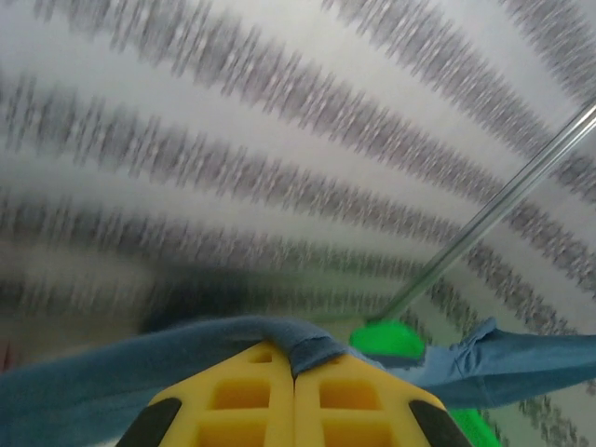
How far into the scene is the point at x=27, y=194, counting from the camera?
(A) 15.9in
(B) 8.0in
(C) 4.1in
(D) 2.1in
A
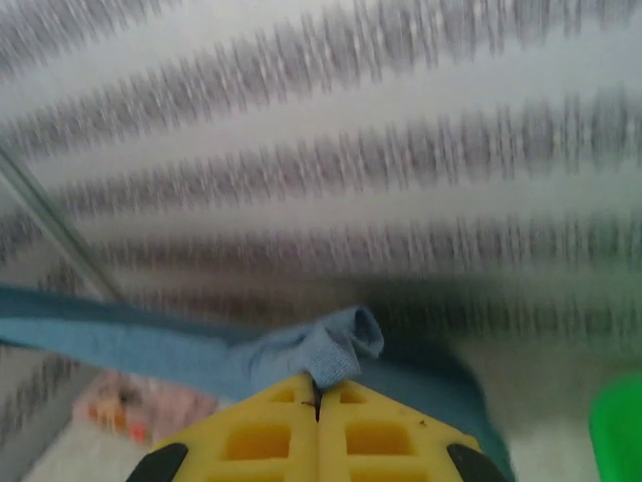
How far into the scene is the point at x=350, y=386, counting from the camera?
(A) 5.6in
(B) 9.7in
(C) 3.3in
C
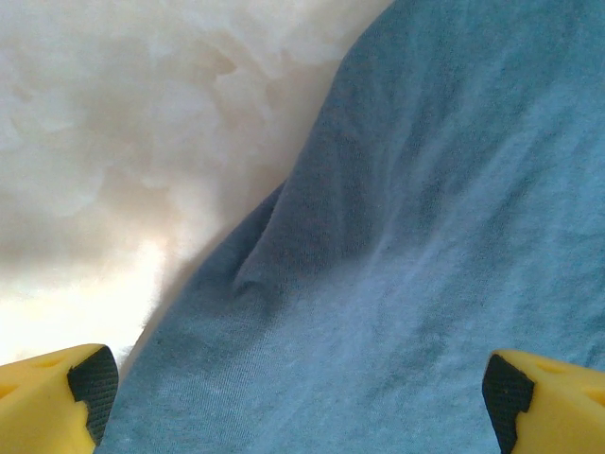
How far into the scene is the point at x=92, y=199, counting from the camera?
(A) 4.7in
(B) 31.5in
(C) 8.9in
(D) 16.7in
A
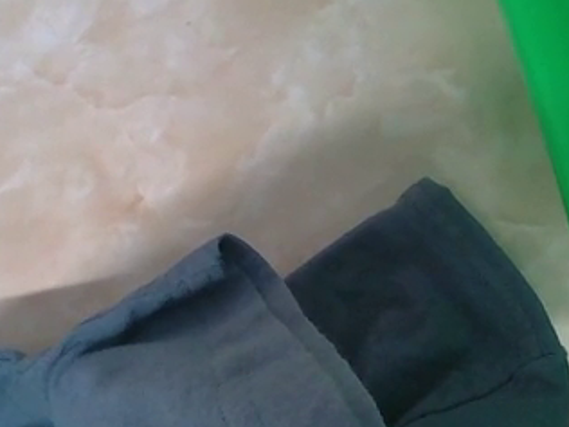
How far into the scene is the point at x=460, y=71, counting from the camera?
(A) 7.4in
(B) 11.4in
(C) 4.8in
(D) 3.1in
B
